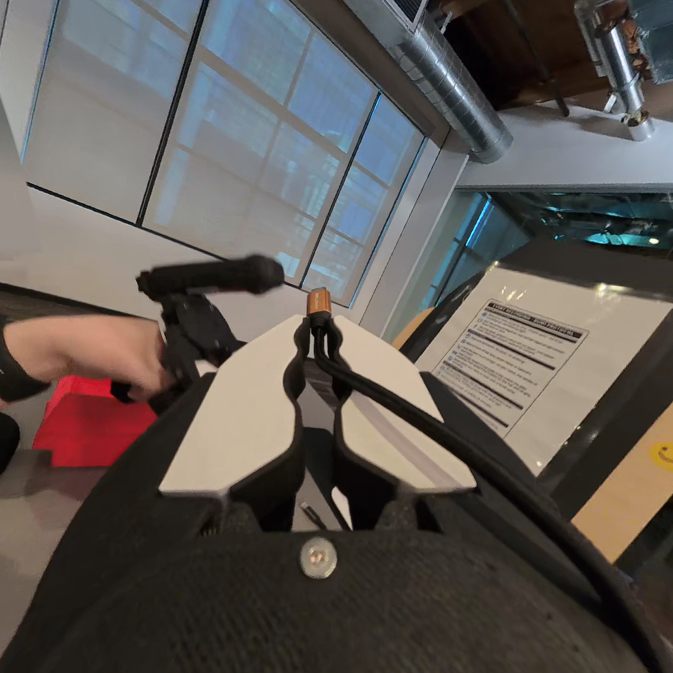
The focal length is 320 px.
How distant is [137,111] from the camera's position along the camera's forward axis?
2.198 metres

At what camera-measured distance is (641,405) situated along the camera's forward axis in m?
0.308

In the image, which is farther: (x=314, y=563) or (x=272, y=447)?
(x=272, y=447)

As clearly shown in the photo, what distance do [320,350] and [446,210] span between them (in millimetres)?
3949

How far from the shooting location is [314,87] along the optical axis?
2754 millimetres

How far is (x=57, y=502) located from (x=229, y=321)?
9.314 feet

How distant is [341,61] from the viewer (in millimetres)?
2787

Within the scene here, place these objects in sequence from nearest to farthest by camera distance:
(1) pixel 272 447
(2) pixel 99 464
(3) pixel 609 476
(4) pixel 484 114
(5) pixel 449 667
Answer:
(5) pixel 449 667, (1) pixel 272 447, (3) pixel 609 476, (2) pixel 99 464, (4) pixel 484 114

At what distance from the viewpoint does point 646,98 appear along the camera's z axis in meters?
2.332

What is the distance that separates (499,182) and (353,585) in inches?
145.73

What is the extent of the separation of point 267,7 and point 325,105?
2.476 ft

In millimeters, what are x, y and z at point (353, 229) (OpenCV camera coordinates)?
(181, -1170, 3473)

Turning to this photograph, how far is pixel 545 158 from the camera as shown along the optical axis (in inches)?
109.69

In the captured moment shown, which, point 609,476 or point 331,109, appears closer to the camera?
point 609,476

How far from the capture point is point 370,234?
361.1cm

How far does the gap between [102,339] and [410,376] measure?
267 millimetres

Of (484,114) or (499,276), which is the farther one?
(484,114)

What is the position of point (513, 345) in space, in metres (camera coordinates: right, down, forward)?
(0.223, 0.011, 0.410)

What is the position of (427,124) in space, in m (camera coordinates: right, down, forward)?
(0.944, -2.217, 3.353)

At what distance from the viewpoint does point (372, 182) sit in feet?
11.114

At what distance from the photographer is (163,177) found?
7.943ft

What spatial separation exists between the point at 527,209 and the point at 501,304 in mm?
4474

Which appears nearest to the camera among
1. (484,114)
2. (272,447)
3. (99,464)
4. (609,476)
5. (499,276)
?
(272,447)
